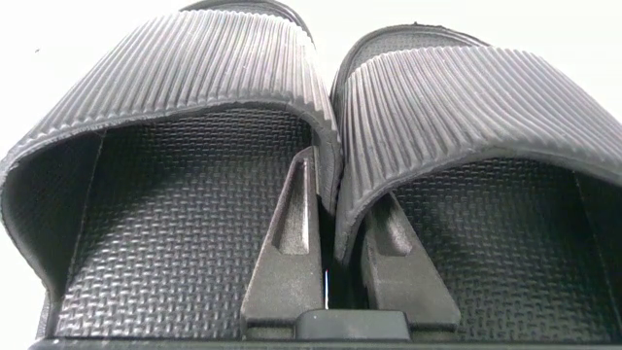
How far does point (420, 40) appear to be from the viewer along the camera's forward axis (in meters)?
0.144

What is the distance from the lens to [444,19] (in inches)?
14.11

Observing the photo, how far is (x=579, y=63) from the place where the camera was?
0.314 m

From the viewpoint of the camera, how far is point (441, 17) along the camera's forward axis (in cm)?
36.0

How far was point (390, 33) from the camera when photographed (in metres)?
0.146

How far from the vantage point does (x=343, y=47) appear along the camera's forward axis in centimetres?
35.7

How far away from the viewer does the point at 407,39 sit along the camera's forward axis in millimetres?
144

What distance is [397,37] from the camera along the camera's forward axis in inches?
5.70
